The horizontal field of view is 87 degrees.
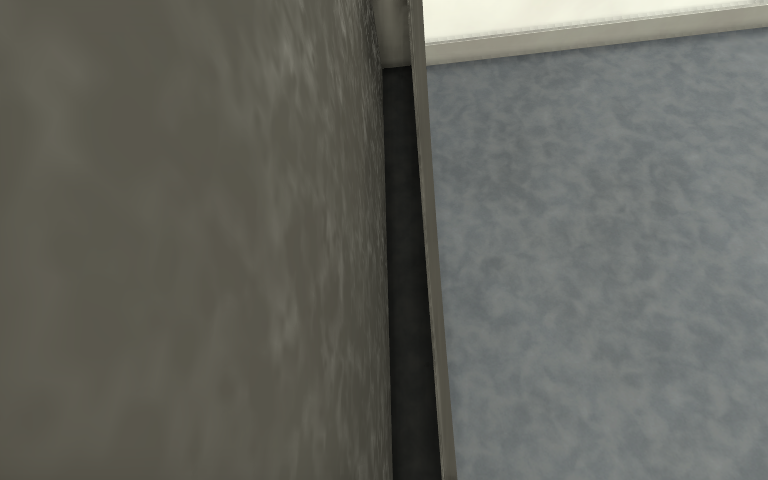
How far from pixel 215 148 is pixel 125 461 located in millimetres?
136

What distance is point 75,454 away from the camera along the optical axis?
0.11 metres

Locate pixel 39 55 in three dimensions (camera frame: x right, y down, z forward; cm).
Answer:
(-9.3, -5.0, 10.9)

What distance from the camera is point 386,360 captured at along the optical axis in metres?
0.87

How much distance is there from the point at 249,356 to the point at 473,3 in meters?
1.26

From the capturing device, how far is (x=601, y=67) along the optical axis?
1.25m

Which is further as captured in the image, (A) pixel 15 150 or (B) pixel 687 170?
(B) pixel 687 170

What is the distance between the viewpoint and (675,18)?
1214 millimetres

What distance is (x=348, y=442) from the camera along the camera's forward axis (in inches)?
17.61

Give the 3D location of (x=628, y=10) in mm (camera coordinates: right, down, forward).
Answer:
(728, -683, 1201)

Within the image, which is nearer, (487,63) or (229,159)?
(229,159)

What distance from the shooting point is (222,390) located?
190 millimetres

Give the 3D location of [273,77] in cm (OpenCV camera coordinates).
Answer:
(-8.0, -11.7, 29.1)

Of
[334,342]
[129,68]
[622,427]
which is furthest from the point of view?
[622,427]

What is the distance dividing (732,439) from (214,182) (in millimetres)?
1054

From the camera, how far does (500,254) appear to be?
3.345ft

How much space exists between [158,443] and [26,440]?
0.05 m

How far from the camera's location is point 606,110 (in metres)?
1.18

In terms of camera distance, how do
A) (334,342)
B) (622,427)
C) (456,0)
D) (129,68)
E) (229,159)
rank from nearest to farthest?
1. (129,68)
2. (229,159)
3. (334,342)
4. (622,427)
5. (456,0)

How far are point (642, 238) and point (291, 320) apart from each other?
995mm

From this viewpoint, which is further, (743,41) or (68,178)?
(743,41)

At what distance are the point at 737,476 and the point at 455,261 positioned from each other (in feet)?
2.23

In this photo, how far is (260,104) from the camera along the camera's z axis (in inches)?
10.34
